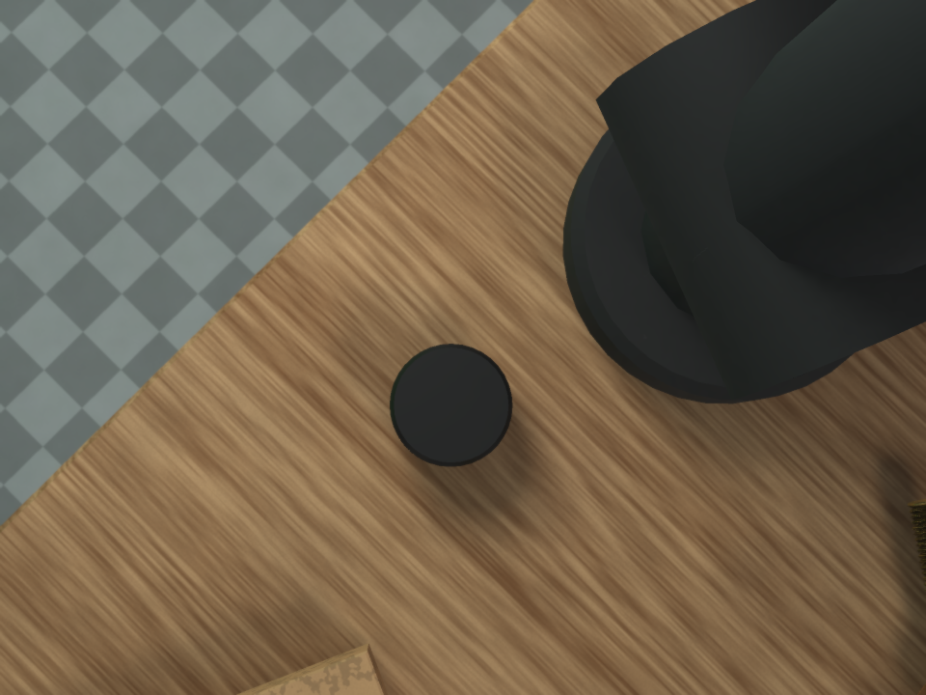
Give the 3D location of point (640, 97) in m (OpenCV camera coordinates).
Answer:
(0.046, -0.065, 0.408)

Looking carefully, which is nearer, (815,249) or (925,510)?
(815,249)

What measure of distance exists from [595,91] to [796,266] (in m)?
0.18

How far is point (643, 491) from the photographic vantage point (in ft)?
1.76

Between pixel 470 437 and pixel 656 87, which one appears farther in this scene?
pixel 470 437

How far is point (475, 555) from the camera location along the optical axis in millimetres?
534

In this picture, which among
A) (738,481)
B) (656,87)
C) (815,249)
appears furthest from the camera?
(738,481)

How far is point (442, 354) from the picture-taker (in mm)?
514

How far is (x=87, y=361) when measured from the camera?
114.7cm

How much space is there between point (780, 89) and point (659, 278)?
0.15 meters

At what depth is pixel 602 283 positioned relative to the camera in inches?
19.99

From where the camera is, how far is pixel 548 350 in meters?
0.54

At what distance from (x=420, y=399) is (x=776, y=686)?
0.16 meters

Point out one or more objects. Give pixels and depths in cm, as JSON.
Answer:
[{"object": "cylinder", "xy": [450, 404], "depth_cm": 51.3}]

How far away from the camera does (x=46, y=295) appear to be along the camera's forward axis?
3.773 feet

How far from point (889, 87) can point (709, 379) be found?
8.33 inches

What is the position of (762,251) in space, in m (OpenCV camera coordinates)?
(0.076, -0.024, 0.394)

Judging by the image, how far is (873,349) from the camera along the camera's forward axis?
0.55 meters
